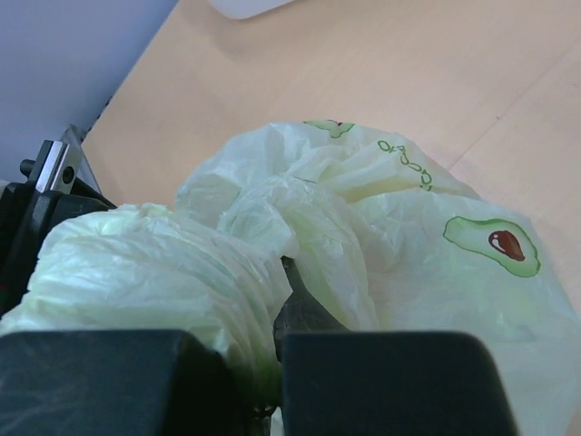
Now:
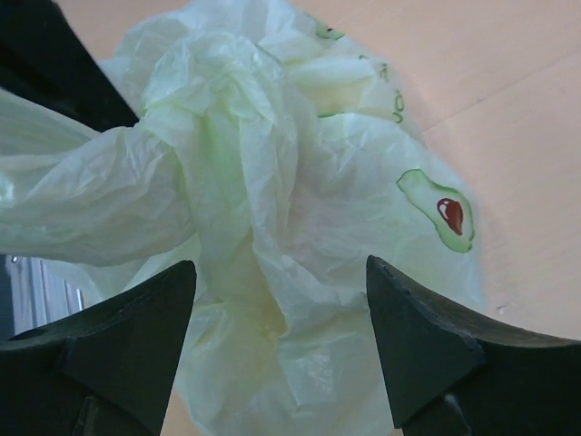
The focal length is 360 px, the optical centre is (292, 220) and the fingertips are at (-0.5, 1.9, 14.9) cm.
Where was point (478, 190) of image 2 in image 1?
[524, 206]
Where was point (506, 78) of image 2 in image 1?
[514, 92]
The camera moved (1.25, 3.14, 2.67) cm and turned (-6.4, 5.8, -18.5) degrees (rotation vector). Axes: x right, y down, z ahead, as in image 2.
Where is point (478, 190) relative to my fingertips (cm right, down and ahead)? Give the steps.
Match in image 1: (524, 206)
Lens distortion: small
Corrected for the turn = (524, 206) rotated by (6.4, -5.8, 18.5) degrees = (475, 233)
Parallax in y = 233 − 190 = 43 px
Pixels from centre = 233 − 220 = 13 px
Depth = (focal length × move down − pixels from centre × move ahead) / parallax = (360 × 3.14 − 13 × 2.67) / 43 = (1130.4 − 34.71) / 43 = 1095.69 / 43 = 25.5 cm
Right of the camera ≈ 13.3 cm
Down from the camera ≈ -2.2 cm
Offset = (right, down, depth) − fingertips = (13.3, -2.2, 25.5) − (-0.5, 1.9, 14.9) = (13.8, -4.1, 10.6) cm
Between the fingers? no
